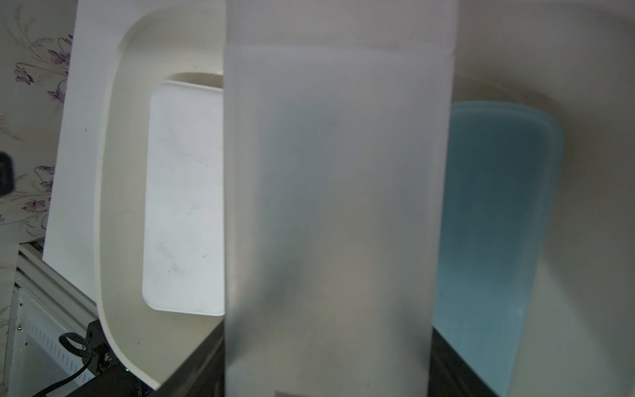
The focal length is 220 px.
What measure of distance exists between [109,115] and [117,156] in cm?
3.3

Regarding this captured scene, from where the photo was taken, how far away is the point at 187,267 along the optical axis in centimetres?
20.9

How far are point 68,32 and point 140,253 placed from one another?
39.9 centimetres

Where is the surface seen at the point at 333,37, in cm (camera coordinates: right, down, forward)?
(0.5, -4.4, 6.6)

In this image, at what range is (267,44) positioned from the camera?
0.218 feet

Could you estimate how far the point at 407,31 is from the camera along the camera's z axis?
0.220 ft

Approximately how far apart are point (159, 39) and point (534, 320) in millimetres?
373

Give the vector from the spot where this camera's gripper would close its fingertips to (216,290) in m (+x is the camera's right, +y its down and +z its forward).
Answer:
(-0.099, 0.033, 0.121)

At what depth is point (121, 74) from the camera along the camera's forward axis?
0.190 m

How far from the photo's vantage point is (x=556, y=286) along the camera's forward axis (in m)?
0.160

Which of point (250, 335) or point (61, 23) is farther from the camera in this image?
point (61, 23)

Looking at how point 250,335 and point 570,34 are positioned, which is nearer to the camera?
point 250,335

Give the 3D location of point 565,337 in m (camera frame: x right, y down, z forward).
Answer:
(0.179, 0.095, 0.160)

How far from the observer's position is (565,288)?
0.159m

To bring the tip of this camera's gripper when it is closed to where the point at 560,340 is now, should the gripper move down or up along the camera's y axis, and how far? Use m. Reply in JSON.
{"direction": "down", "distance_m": 0.046}

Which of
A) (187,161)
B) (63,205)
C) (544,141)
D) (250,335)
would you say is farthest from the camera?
(63,205)

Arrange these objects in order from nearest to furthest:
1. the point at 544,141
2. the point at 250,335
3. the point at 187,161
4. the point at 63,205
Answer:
the point at 250,335 < the point at 544,141 < the point at 187,161 < the point at 63,205

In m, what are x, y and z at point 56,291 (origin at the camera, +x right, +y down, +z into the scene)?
(-0.400, 0.134, 0.340)

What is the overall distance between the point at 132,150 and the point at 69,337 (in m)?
0.297

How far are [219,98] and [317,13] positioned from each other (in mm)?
157

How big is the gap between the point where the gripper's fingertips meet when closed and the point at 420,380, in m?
0.042

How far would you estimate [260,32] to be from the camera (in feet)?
0.218

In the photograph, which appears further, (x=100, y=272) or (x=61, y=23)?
(x=61, y=23)

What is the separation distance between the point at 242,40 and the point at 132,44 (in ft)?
0.648

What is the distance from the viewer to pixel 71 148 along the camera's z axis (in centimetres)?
31.5

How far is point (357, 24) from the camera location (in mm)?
66

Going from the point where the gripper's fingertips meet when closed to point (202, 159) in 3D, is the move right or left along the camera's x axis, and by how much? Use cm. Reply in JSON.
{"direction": "left", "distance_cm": 10.4}
